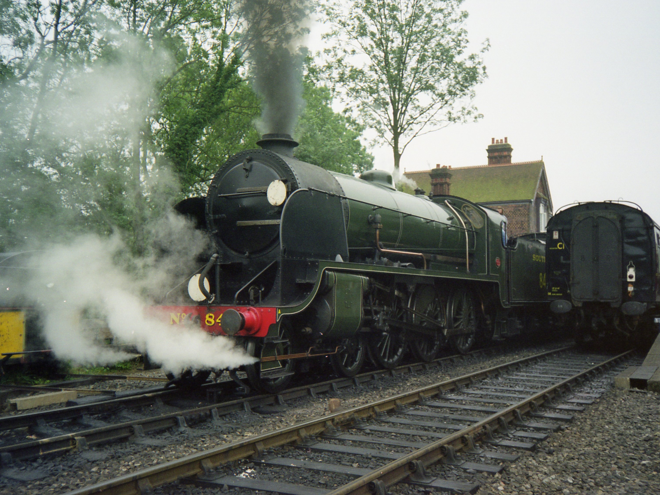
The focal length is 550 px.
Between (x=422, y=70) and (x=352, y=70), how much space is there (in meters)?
2.27

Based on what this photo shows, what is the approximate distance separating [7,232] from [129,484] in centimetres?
584

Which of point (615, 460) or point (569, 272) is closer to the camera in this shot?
point (615, 460)

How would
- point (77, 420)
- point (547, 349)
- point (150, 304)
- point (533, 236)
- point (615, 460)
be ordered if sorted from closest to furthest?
point (615, 460), point (77, 420), point (150, 304), point (547, 349), point (533, 236)

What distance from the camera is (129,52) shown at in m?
10.2

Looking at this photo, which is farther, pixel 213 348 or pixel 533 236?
pixel 533 236

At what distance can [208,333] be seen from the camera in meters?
5.75

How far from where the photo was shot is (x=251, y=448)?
4.18m

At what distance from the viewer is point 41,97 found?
7751 mm

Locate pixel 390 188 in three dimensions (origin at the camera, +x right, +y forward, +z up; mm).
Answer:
(983, 8837, 944)

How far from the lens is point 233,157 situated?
670cm

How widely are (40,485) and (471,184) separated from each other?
29951 millimetres

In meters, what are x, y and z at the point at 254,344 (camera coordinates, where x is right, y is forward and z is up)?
(-0.77, 5.61, -0.99)

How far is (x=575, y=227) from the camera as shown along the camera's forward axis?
1110 centimetres

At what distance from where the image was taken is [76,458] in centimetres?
416

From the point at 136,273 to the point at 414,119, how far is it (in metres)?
13.1

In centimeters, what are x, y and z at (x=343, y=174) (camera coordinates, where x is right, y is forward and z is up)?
(19, 742, 98)

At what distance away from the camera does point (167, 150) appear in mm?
12127

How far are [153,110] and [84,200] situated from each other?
3.97 metres

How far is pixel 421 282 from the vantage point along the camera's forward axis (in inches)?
324

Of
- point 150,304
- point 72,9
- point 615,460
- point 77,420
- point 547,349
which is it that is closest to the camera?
point 615,460

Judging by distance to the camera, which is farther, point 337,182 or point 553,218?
point 553,218

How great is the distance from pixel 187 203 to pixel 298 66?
2.80m
